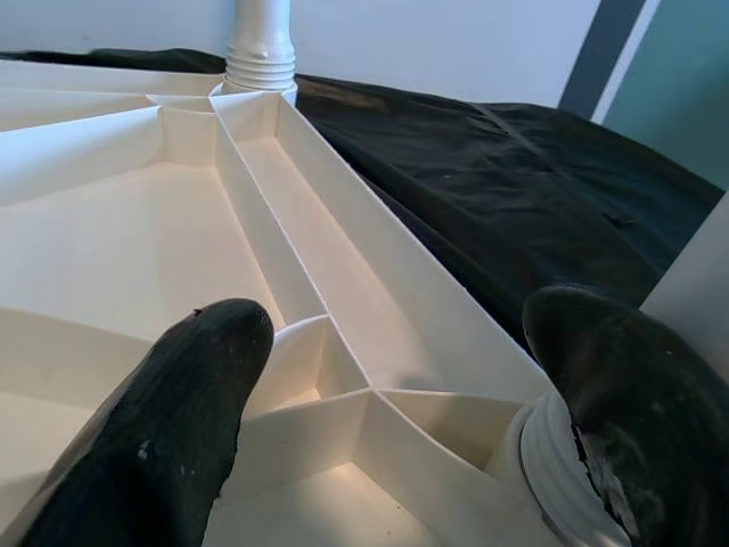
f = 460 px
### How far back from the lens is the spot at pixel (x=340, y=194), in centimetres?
27.0 centimetres.

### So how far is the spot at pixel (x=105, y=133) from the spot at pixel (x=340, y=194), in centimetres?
13.1 centimetres.

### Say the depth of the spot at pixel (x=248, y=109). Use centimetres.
35.2 centimetres.

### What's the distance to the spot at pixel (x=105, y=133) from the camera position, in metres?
0.248 metres.

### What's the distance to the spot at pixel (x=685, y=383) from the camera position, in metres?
0.065 metres.

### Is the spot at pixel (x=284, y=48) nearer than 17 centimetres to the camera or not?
No.

